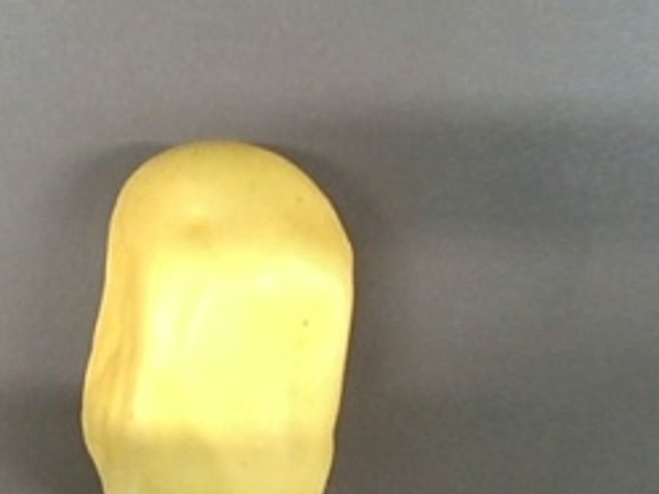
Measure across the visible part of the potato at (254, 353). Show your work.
Physical span ≈ 5.3 cm
Opposite edges: (97, 332), (345, 366)
Apparent span = √((345 − 97)² + (366 − 332)²) = 250 px
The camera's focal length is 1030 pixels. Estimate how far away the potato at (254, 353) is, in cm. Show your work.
Distance from the camera = focal length × physical span / apparent span = 1030 × 5.3 / 250 = 21.8 cm
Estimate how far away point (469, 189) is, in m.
0.25
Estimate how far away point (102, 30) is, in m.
0.25
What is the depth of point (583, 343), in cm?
25.5
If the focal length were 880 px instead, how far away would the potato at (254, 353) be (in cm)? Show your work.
Distance from the camera = focal length × physical span / apparent span = 880 × 5.3 / 250 = 18.7 cm
